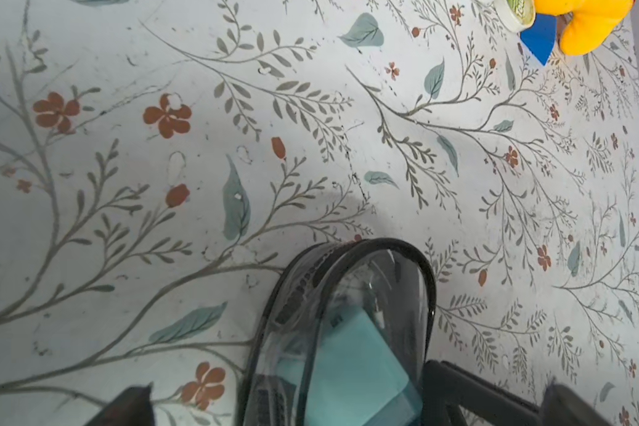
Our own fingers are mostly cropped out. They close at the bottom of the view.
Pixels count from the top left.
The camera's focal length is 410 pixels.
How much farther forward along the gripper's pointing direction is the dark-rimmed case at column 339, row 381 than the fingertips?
Approx. 3.6 cm.
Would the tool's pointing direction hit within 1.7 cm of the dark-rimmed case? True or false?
False
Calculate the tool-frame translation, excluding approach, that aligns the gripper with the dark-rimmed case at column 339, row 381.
Left: 0.6 cm; down: 3.8 cm.
